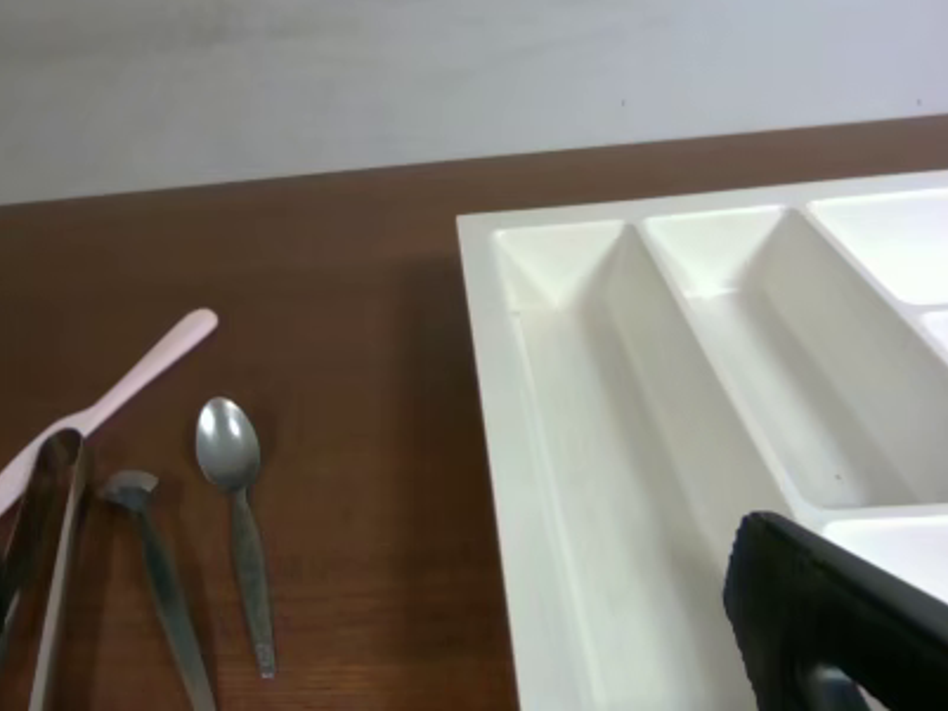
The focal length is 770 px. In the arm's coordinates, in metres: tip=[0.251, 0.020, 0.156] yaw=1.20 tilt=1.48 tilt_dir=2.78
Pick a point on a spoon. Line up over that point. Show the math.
Spoon: at (223, 428)
Going straight down, the gripper lands: below the picture
Offset right in the picture ≈ -0.080 m
Offset up in the picture ≈ 0.188 m
Picture right, in the arm's axes = (cos(yaw), sin(yaw)) = (cos(1.20), sin(1.20)) = (0.362, 0.932)
Picture up, in the arm's axes = (-sin(yaw), cos(yaw)) = (-0.932, 0.362)
Move = offset right · picture right + offset up · picture up = -0.080 · (0.362, 0.932) + 0.188 · (-0.932, 0.362) = (-0.204, -0.007) m
New position = tip + move = (0.251, 0.020) + (-0.204, -0.007) = (0.047, 0.013) m
Distance to move = √((-0.204)² + (-0.007)²) = 0.204 m
Already lined up (within 0.02 m)? 0.204 ≥ 0.02, so no
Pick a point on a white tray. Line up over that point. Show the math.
White tray: at (648, 424)
Going straight down, the gripper lands: below the picture
Offset right in the picture ≈ 0.106 m
Offset up in the picture ≈ 0.199 m
Picture right, in the arm's axes = (cos(yaw), sin(yaw)) = (cos(1.20), sin(1.20)) = (0.362, 0.932)
Picture up, in the arm's axes = (-sin(yaw), cos(yaw)) = (-0.932, 0.362)
Move = offset right · picture right + offset up · picture up = 0.106 · (0.362, 0.932) + 0.199 · (-0.932, 0.362) = (-0.147, 0.171) m
New position = tip + move = (0.251, 0.020) + (-0.147, 0.171) = (0.104, 0.191) m
Distance to move = √((-0.147)² + 0.171²) = 0.225 m
Already lined up (within 0.02 m)? 0.225 ≥ 0.02, so no
